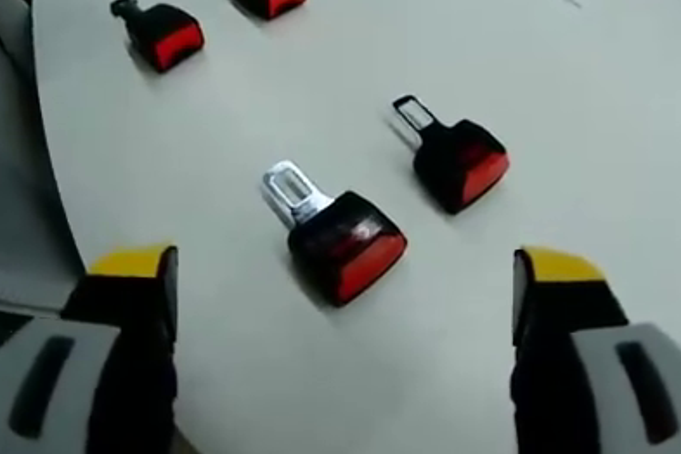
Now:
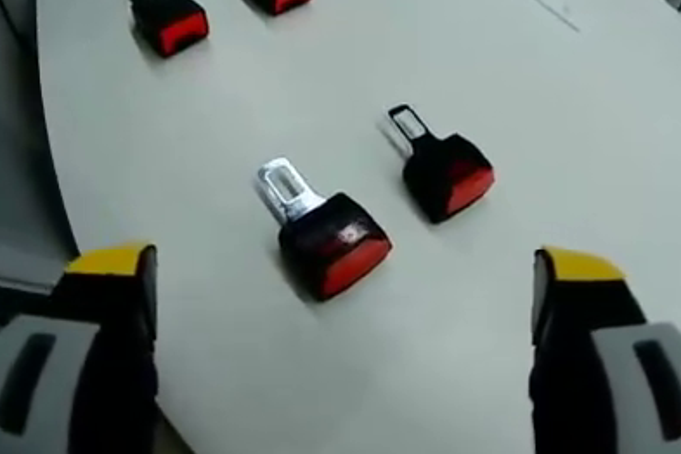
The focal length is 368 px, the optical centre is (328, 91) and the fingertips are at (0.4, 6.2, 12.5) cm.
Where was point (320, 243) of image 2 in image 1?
[332, 244]
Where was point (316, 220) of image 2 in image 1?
[326, 221]
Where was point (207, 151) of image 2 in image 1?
[209, 160]
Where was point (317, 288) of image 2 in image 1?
[333, 292]
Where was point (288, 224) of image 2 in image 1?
[297, 227]
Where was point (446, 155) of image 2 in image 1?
[456, 142]
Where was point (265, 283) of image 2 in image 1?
[279, 289]
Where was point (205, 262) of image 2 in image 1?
[216, 272]
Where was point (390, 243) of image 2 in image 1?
[405, 239]
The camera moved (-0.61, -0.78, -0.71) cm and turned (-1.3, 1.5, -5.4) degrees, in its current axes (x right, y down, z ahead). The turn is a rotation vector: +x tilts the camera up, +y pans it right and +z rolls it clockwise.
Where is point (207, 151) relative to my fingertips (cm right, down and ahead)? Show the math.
Same point in image 1: (209, 160)
Lens distortion: small
With the camera's turn undone = (209, 160) rotated by (1.3, -1.5, 5.4) degrees = (193, 140)
Parallax in x = 193 - 207 = -14 px
Pixels from centre = 193 - 328 = -135 px
Depth = (focal length · move right - pixels from centre · move ahead) / parallax = (368 · (-0.61) - (-135) · (-0.71)) / (-14) = (-224.48 - 95.85) / (-14) = -320.33 / (-14) = 22.9 cm
Right of the camera ≈ -8.0 cm
Down from the camera ≈ 3.9 cm
Offset = (right, down, depth) - fingertips = (-8.0, 3.9, 22.9) - (0.4, 6.2, 12.5) = (-8.4, -2.3, 10.4) cm
Would closing now pinch that exact spot? no
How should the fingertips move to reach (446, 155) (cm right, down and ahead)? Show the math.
Same point in image 1: (456, 142)
Lens distortion: small
With the camera's turn undone = (456, 142) rotated by (1.3, -1.5, 5.4) degrees = (440, 144)
Parallax in y = 144 - 155 = -11 px
Pixels from centre = 144 - 91 = 53 px
Depth = (focal length · move down - pixels from centre · move ahead) / parallax = (368 · (-0.78) - 53 · (-0.71)) / (-11) = (-287.04 - (-37.63)) / (-11) = -249.41 / (-11) = 22.7 cm
Right of the camera ≈ 7.6 cm
Down from the camera ≈ 4.1 cm
Offset = (right, down, depth) - fingertips = (7.6, 4.1, 22.7) - (0.4, 6.2, 12.5) = (7.2, -2.1, 10.2) cm
Would closing now pinch that exact spot? no
